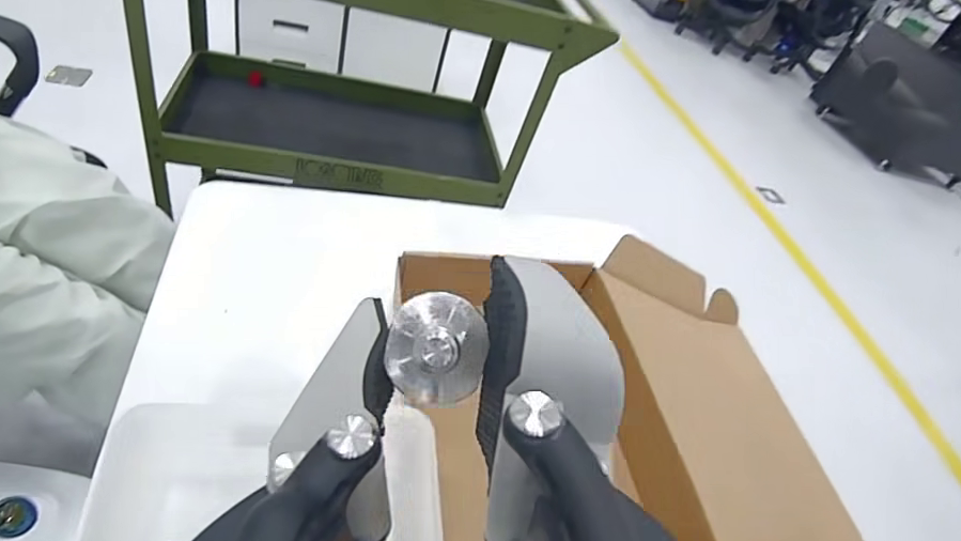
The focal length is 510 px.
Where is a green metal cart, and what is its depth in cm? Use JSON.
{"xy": [232, 112], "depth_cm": 99.7}
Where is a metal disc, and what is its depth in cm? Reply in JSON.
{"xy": [432, 368], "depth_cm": 11.2}
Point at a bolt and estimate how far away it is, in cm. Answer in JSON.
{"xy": [537, 415], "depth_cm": 8.9}
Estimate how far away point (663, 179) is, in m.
2.137
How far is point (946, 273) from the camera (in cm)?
231.6
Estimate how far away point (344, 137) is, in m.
1.037
